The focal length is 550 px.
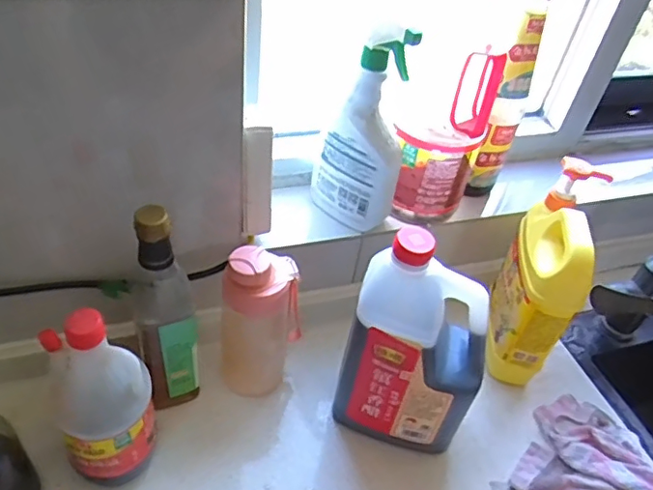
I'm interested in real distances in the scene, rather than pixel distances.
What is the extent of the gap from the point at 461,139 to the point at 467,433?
0.340m

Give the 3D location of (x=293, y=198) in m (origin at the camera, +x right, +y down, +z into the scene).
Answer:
(-0.044, -0.061, 0.732)

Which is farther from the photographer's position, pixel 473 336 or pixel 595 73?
pixel 595 73

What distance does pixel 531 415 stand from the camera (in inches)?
27.02

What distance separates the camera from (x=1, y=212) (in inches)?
21.24

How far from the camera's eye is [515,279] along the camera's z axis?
67.1 cm

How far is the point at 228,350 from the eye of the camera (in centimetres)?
62.1

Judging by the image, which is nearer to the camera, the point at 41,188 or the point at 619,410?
the point at 41,188

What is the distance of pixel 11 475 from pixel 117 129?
339 mm

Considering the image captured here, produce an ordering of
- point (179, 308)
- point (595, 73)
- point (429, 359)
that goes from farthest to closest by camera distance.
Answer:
point (595, 73)
point (179, 308)
point (429, 359)

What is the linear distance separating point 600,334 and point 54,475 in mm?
710

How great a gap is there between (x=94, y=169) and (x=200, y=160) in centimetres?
10.9

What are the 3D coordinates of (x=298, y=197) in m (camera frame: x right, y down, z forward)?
(-0.038, -0.062, 0.730)

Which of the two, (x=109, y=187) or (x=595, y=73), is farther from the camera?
(x=595, y=73)

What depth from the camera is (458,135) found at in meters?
0.622

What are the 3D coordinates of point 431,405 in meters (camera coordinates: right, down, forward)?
(0.105, 0.160, 0.557)

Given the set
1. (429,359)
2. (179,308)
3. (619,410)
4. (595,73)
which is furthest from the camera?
(595,73)

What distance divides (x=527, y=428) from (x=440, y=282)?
281mm

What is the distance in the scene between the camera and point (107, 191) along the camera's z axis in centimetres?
58.0

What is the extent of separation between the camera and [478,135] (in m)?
0.624

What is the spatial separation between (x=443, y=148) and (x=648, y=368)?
28.69 inches

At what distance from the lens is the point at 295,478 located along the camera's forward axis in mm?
596

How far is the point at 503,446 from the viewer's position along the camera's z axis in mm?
650
